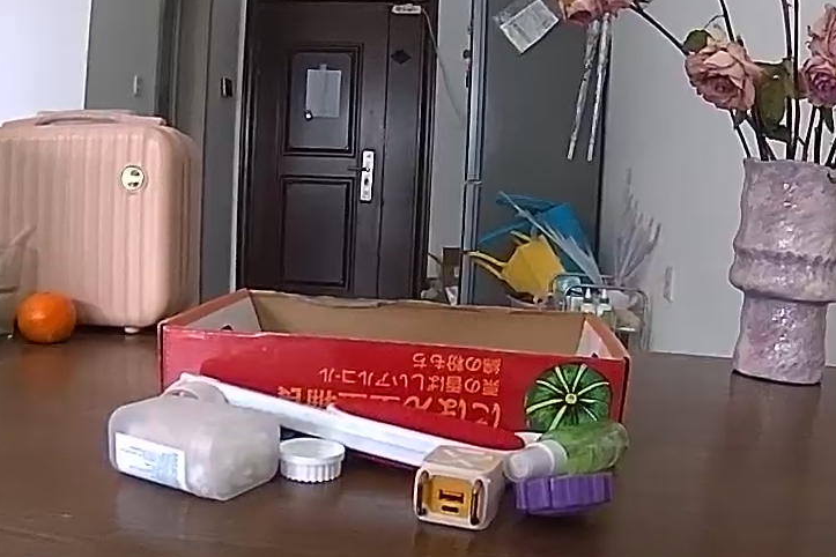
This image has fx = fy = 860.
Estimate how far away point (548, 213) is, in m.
2.952
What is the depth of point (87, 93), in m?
3.017
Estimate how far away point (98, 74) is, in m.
3.096
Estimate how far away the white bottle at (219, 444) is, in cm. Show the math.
Actual size ~ 10.1 cm
Endpoints: (113, 411), (278, 463)
Size in pixels = sqrt((278 - 113)**2 + (463 - 411)**2) = 173 px
Depth = focal length * actual size / size in pixels = 860 * 10.1 / 173 = 50.2 cm
